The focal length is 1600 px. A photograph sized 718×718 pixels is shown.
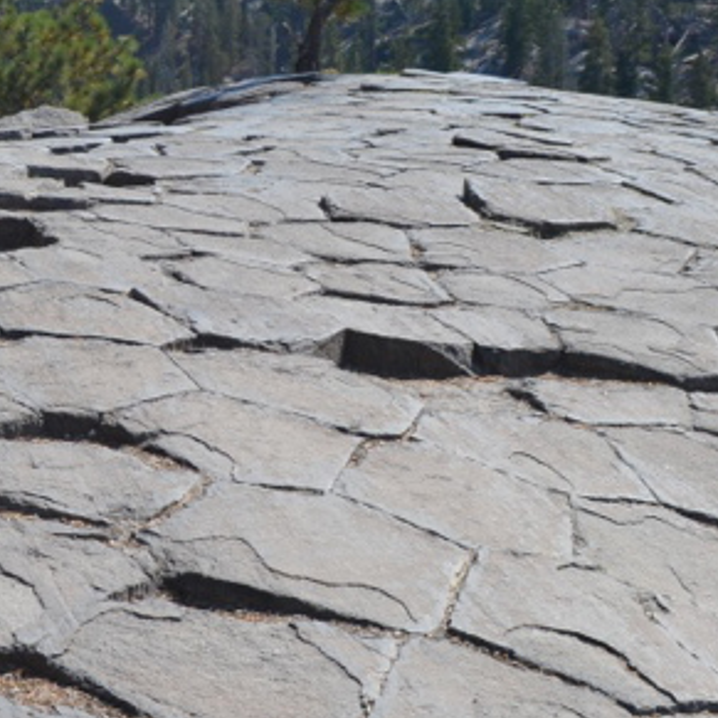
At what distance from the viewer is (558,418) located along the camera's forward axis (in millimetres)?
3604

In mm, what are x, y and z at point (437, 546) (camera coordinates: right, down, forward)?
(139, 332, 2869)

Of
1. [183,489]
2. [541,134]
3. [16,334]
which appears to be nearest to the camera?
[183,489]

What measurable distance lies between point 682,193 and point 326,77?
13.5 feet

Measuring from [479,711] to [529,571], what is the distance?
49 centimetres

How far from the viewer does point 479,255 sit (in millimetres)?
4859

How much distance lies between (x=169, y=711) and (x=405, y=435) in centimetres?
123

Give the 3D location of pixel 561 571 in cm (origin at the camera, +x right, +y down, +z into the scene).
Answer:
(35, 37, 285)

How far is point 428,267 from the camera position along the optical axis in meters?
4.65

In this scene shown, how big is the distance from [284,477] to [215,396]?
1.40 ft

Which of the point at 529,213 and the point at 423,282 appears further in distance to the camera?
the point at 529,213

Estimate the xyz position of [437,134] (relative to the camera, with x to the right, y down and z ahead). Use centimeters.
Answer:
(34, -98, 698)

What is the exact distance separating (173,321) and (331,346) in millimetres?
387

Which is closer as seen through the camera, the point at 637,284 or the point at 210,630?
the point at 210,630

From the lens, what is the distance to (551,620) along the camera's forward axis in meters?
2.67

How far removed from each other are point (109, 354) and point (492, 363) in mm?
942

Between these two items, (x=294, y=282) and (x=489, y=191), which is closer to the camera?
(x=294, y=282)

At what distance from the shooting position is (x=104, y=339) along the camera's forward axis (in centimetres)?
369

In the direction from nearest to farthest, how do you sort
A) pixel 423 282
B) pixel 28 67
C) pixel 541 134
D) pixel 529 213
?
pixel 423 282 → pixel 529 213 → pixel 541 134 → pixel 28 67

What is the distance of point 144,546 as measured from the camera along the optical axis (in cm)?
272

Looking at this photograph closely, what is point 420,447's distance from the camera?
130 inches

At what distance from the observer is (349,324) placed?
3947 mm

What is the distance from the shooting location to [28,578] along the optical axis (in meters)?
2.57
